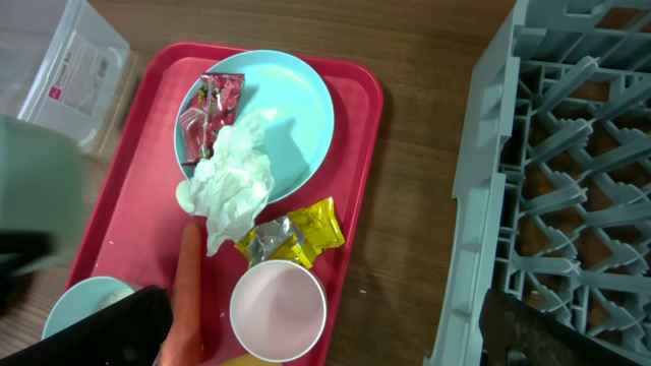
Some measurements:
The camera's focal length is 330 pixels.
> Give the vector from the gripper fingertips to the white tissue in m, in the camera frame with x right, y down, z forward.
(-0.094, -0.024, 0.226)
